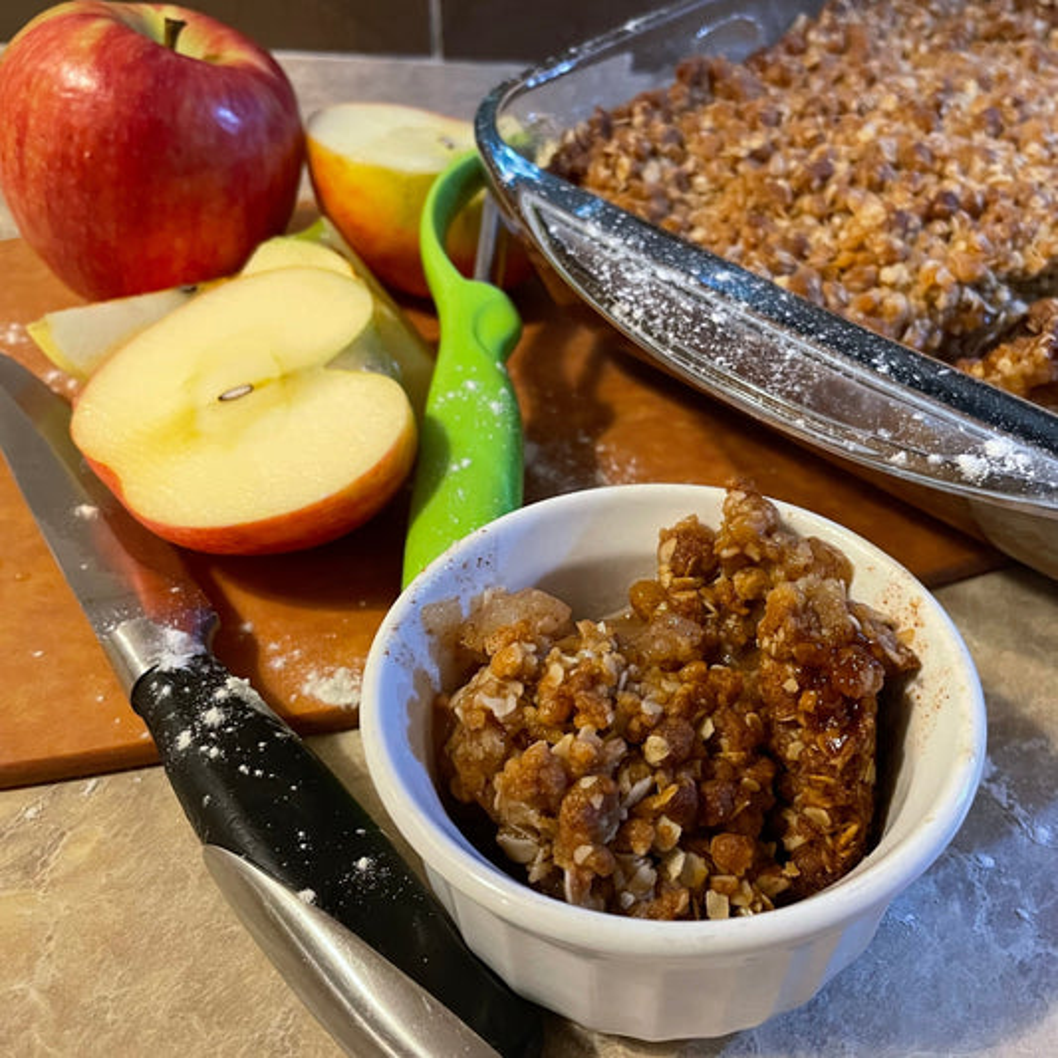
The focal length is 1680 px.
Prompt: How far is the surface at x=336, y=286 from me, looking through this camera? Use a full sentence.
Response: The camera sees the surface at x=336, y=286 at a depth of 37 cm.

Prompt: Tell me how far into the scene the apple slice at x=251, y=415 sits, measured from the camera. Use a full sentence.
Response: The camera's distance to the apple slice at x=251, y=415 comes out to 35 cm.

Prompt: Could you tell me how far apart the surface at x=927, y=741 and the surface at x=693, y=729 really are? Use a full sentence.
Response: The direct distance between the surface at x=927, y=741 and the surface at x=693, y=729 works out to 4 cm.

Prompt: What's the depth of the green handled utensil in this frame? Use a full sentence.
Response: The picture puts the green handled utensil at a depth of 37 cm.

